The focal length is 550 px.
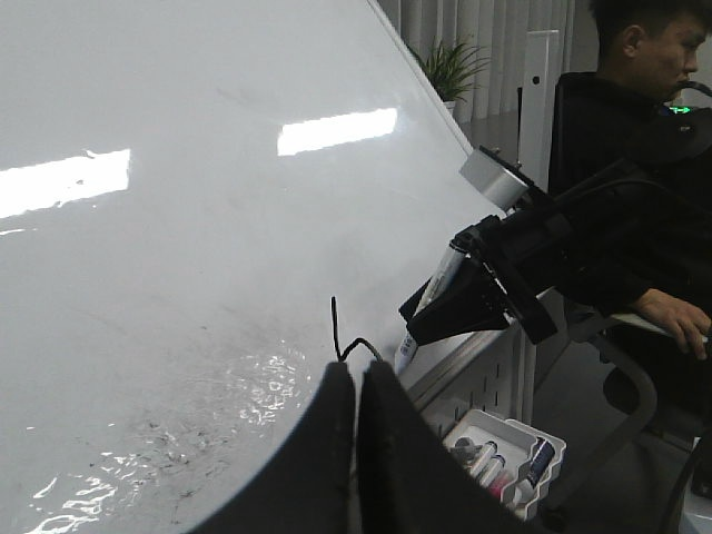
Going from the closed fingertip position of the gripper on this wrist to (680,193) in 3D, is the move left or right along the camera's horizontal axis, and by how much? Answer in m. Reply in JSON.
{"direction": "right", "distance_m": 0.227}

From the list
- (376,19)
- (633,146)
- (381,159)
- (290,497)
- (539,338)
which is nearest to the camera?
(290,497)

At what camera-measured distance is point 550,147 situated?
707 millimetres

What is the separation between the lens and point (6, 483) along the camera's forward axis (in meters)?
0.269

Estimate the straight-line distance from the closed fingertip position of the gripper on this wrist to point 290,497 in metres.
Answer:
0.050

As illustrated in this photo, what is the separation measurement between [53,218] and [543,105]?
0.564m

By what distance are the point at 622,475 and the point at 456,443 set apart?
1.095 metres

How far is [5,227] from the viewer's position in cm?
32.3

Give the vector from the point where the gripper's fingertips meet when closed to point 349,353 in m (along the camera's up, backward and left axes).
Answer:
(-0.055, -0.329, 0.005)

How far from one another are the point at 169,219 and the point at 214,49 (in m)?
0.198

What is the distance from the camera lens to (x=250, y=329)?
39.7 centimetres

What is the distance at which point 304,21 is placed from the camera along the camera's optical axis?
631 mm

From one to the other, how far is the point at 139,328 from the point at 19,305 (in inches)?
2.62

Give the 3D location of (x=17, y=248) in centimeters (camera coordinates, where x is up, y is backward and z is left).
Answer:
(-0.2, -32.2, 19.8)

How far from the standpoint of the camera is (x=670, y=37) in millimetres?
1049

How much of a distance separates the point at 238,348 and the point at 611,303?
0.933 m

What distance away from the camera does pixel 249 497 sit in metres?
0.066

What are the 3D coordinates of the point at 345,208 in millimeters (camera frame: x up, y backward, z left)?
(35, -528, 11)

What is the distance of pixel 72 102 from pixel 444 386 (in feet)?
1.217

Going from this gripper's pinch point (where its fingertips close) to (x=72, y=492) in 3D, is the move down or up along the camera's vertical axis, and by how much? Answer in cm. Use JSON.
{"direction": "down", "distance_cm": 9.5}

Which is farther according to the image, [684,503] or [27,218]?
[684,503]

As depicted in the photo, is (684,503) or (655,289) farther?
(655,289)

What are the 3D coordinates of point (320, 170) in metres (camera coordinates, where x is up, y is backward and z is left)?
(0.071, -0.530, 0.035)

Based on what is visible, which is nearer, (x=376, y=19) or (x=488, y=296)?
(x=488, y=296)

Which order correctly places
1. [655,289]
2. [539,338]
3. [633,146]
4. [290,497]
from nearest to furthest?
[290,497] → [539,338] → [633,146] → [655,289]

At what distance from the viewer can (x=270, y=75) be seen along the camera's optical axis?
1.803 ft

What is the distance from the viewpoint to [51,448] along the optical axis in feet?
0.946
